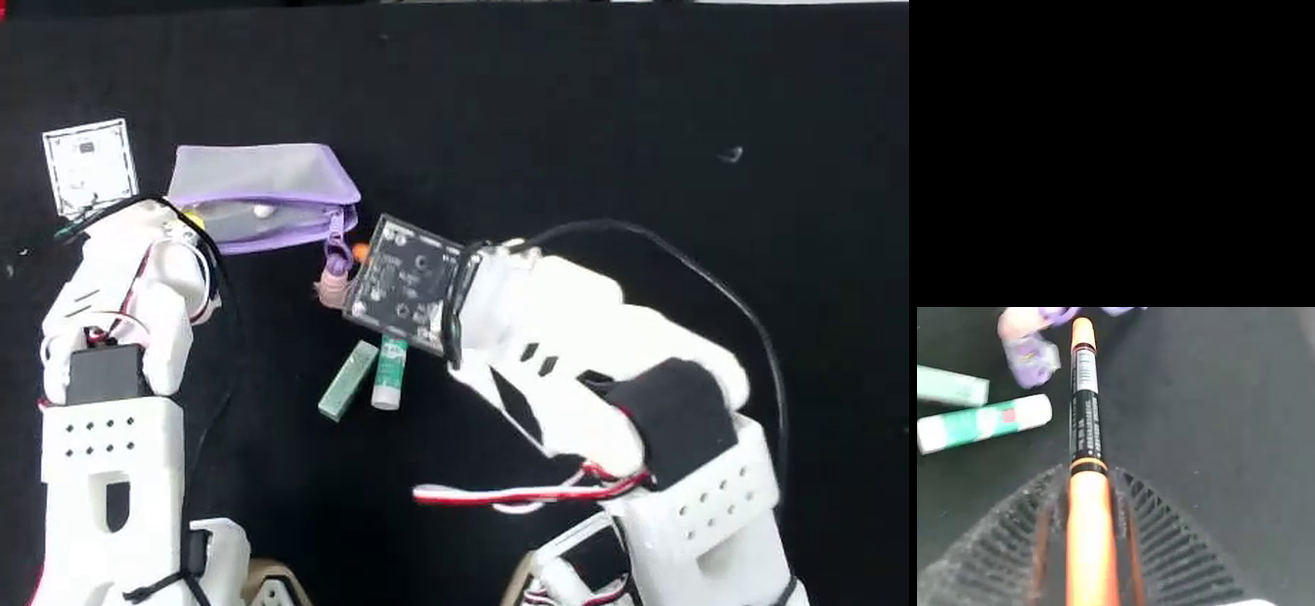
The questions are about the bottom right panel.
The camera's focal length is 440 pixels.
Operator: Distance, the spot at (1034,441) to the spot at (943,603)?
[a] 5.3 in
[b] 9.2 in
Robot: [b] 9.2 in
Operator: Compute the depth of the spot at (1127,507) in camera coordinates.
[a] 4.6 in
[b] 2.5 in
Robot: [a] 4.6 in
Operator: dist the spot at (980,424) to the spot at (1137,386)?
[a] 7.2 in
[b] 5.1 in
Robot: [b] 5.1 in
